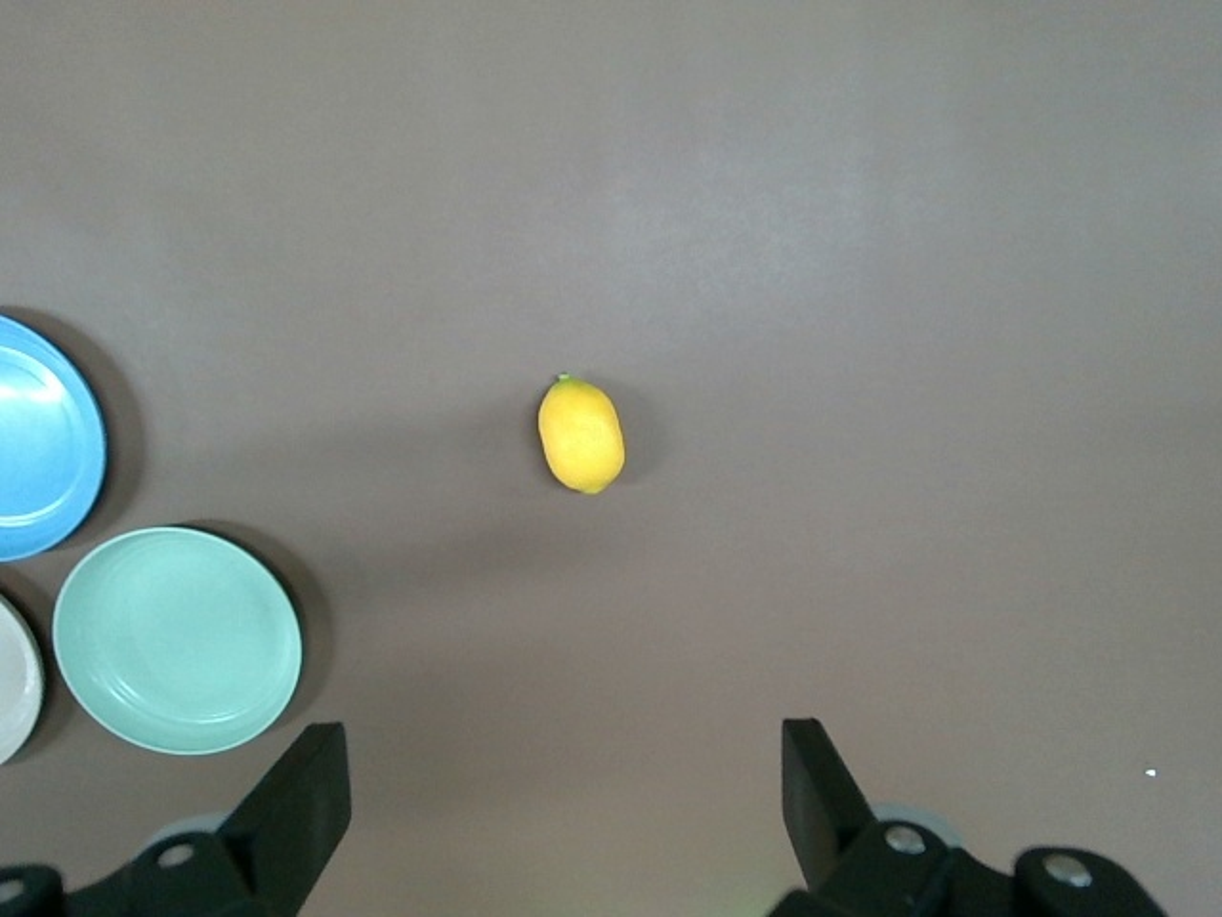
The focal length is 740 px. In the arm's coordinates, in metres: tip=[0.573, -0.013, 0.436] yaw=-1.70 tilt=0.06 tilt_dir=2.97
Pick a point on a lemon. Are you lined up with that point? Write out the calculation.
Lemon: pixel (579, 421)
Where the gripper would land: (597, 448)
Gap right in the picture ≈ -0.013 m
Gap up in the picture ≈ 0.020 m
Picture right, in the arm's axes = (cos(yaw), sin(yaw)) = (cos(-1.70), sin(-1.70)) = (-0.129, -0.992)
Picture up, in the arm's axes = (-sin(yaw), cos(yaw)) = (0.992, -0.129)
Move = gap right * picture right + gap up * picture up = -0.013 * (-0.129, -0.992) + 0.020 * (0.992, -0.129) = (0.022, 0.010) m
New position = tip + move = (0.573, -0.013) + (0.022, 0.010) = (0.595, -0.003) m
Distance to move = sqrt(0.022^2 + 0.010^2) = 0.024 m
Lined up (within 0.02 m)? 0.024 >= 0.02, so no
